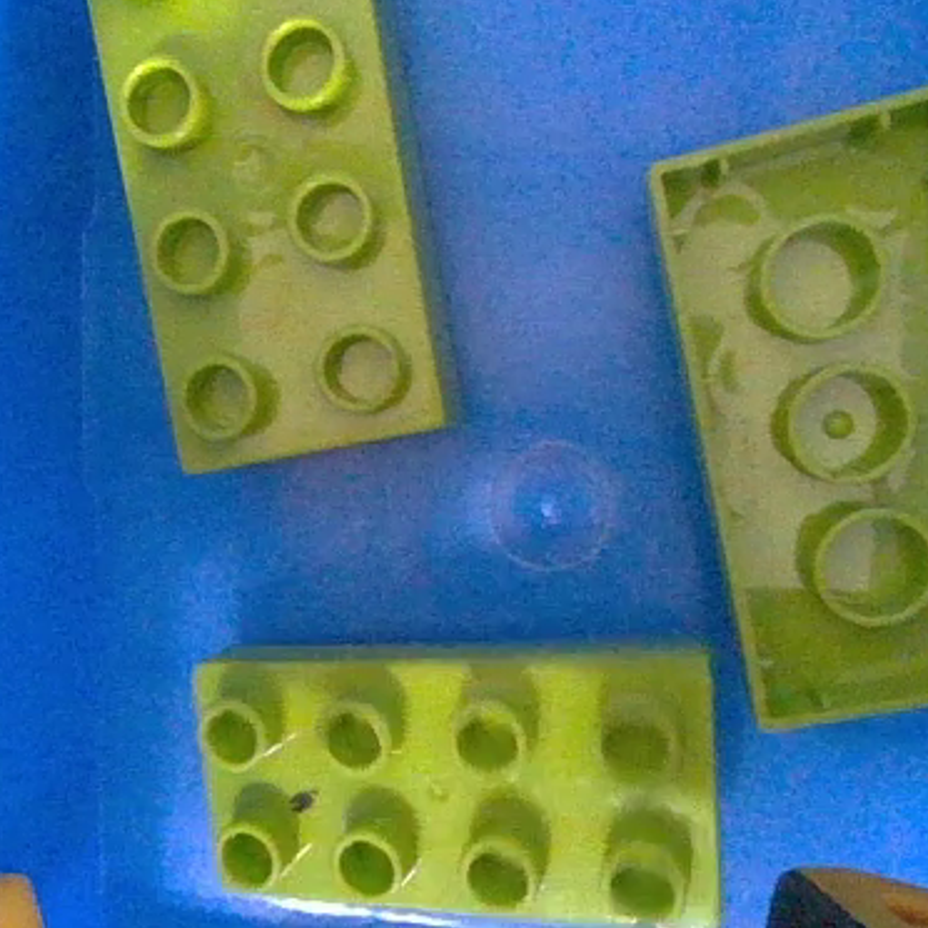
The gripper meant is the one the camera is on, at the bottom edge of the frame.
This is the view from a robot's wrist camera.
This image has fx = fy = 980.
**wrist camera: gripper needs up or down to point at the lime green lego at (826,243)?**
up

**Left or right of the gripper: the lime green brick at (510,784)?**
right

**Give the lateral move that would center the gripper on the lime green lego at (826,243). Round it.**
right: 4 centimetres

